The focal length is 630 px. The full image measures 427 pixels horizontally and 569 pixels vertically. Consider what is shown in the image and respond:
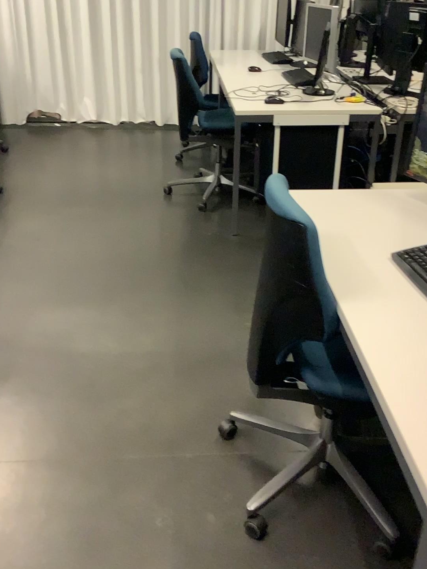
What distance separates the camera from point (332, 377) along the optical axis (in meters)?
1.68

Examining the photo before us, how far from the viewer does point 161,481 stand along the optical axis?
1973 mm

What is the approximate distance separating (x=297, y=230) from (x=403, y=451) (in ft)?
1.93

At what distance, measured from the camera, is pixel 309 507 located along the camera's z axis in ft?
6.16

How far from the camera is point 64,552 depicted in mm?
1741

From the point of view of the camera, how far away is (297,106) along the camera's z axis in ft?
11.2

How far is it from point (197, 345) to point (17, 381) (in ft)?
2.37

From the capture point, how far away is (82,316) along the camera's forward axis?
282 cm

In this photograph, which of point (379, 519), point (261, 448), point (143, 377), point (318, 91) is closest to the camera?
point (379, 519)

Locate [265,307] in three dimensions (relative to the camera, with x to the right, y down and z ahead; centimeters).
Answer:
(13, 6, 164)

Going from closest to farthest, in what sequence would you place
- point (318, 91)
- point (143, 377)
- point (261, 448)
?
point (261, 448), point (143, 377), point (318, 91)

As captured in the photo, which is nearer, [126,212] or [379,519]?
[379,519]

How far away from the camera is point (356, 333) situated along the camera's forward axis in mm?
1388

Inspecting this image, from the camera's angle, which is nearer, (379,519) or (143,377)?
(379,519)

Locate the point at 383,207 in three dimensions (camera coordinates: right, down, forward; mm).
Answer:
(553, -253, 2032)

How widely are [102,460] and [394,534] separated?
902mm

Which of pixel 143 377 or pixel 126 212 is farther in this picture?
pixel 126 212

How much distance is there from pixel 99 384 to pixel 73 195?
2095 millimetres

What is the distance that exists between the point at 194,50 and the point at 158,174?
39.3 inches

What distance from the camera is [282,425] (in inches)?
83.9

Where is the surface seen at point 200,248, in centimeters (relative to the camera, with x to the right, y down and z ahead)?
(-7, -20, 348)

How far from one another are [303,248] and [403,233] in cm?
51

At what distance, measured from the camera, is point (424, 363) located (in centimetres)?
128
